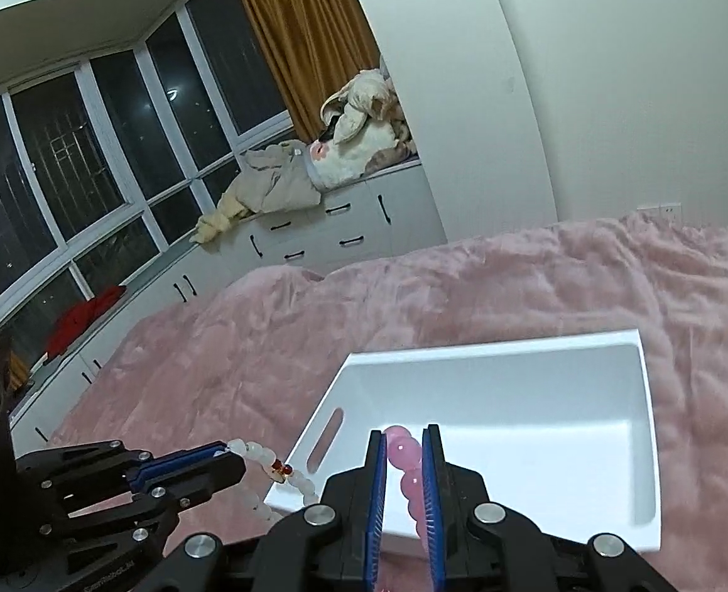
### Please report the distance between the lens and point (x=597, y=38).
About 30.6 in.

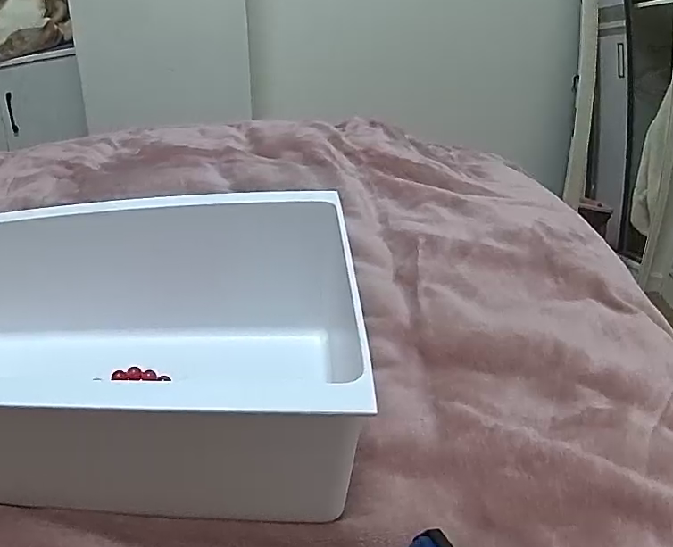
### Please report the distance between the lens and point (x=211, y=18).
About 42.3 in.

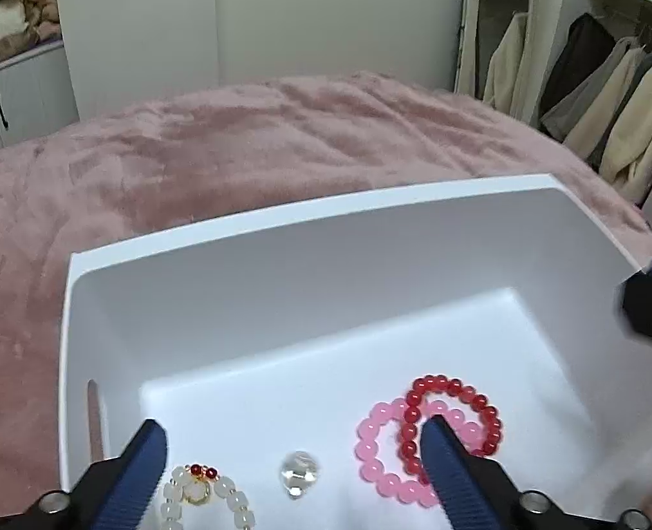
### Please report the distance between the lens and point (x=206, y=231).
About 6.6 in.

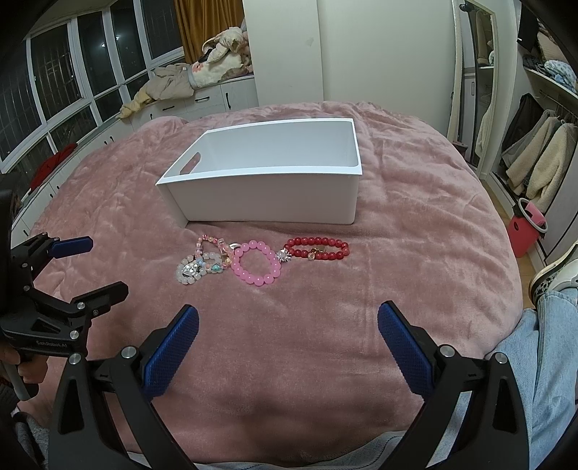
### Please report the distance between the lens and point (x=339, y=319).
About 8.4 in.

